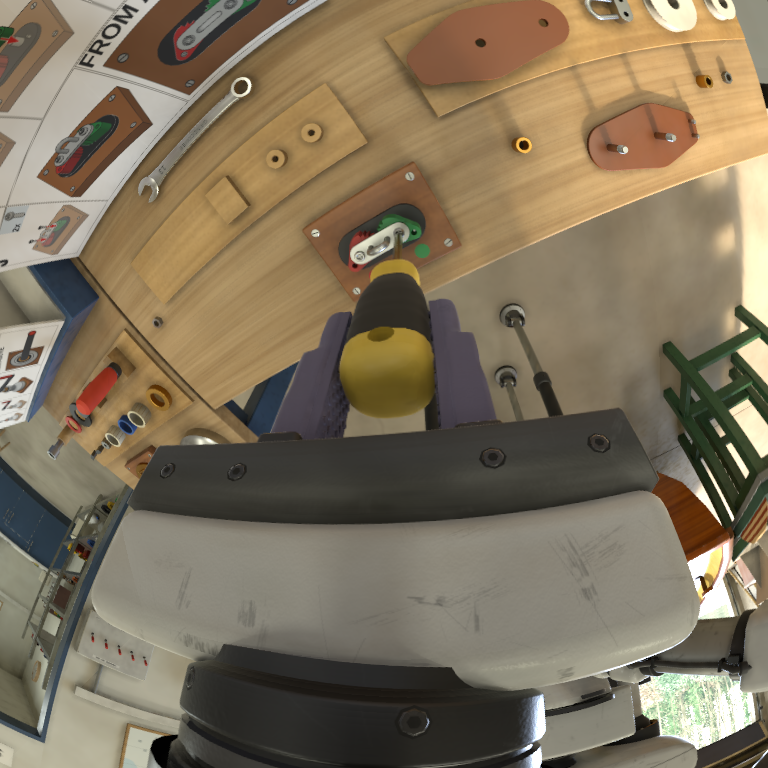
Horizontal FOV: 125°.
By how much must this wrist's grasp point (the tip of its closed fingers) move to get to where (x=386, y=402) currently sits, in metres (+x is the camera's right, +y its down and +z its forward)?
(-0.003, 0.031, -0.038)

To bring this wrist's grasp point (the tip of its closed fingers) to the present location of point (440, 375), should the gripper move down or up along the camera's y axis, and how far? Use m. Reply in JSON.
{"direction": "down", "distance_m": 0.023}

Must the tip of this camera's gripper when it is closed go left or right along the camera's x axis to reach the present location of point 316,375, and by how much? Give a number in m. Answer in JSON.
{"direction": "left", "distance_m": 0.026}

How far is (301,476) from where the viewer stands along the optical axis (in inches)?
2.50

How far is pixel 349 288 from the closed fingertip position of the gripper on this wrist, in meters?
0.199

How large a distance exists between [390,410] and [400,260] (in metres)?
0.096

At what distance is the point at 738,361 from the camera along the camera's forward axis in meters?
1.163

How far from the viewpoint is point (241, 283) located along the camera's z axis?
1.156ft

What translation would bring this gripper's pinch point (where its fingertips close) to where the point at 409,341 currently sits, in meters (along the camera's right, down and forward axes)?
(0.004, 0.012, -0.043)

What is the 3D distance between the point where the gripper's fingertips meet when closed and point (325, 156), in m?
0.217

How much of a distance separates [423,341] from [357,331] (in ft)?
0.075

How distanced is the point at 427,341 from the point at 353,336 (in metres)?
0.025

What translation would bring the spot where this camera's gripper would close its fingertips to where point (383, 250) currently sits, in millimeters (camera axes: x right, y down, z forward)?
(-4, -87, 131)

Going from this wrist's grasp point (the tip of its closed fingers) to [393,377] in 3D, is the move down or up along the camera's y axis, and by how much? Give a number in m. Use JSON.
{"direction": "down", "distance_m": 0.023}

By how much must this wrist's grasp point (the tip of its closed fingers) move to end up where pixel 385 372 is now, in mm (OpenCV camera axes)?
(-4, 22, -45)

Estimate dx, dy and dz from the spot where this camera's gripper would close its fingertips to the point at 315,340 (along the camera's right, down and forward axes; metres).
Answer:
(-0.082, -0.024, 0.244)

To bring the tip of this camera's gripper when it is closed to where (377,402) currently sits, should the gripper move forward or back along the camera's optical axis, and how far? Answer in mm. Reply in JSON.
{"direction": "back", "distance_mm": 38}

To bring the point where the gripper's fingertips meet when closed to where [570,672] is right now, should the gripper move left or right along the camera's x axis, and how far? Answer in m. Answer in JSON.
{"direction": "right", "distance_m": 0.020}

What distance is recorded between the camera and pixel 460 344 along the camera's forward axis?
0.110 m

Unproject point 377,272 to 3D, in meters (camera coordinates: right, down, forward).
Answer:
(-0.003, -0.057, 0.173)
